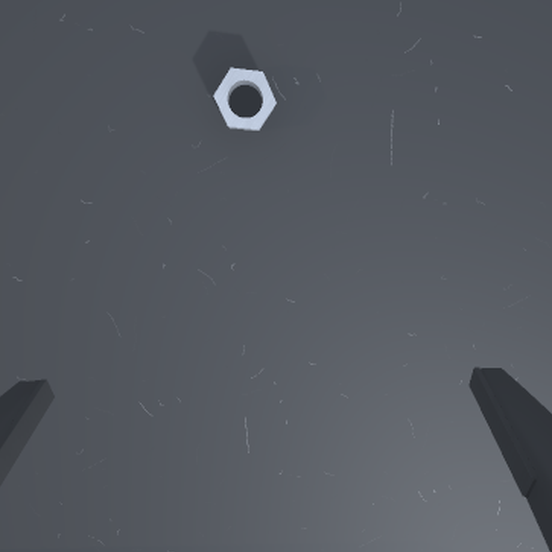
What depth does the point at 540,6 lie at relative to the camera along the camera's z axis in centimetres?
24.9

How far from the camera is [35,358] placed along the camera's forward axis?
29.9 centimetres

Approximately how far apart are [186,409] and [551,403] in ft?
0.988

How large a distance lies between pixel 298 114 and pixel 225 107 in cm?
4.8

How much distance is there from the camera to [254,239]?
0.283 metres

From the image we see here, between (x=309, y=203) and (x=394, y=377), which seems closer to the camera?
(x=309, y=203)

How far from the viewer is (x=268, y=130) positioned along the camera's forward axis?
263 mm

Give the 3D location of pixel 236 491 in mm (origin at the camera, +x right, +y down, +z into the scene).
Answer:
(-32, 179, 343)

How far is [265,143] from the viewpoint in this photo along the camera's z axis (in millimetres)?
265

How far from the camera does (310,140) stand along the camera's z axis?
26.6 centimetres

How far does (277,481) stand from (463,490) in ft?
0.544

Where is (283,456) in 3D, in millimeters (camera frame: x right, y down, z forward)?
(7, 147, 336)

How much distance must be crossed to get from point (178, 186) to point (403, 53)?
166mm

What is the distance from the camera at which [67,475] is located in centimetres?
32.9

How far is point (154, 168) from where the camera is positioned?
26.6cm
